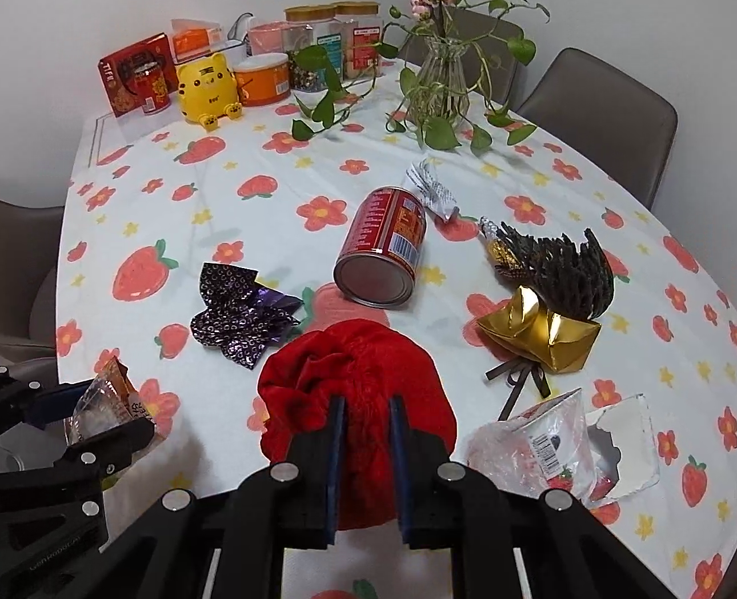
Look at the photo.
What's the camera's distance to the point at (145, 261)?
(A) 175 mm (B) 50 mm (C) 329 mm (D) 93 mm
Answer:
(C) 329 mm
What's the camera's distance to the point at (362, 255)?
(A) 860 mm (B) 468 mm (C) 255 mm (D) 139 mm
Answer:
(C) 255 mm
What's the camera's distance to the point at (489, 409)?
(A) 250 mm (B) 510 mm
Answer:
(A) 250 mm
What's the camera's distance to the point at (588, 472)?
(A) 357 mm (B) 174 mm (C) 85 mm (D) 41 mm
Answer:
(B) 174 mm
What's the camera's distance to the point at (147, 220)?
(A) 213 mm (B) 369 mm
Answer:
(B) 369 mm
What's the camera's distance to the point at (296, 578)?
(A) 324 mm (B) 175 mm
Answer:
(B) 175 mm
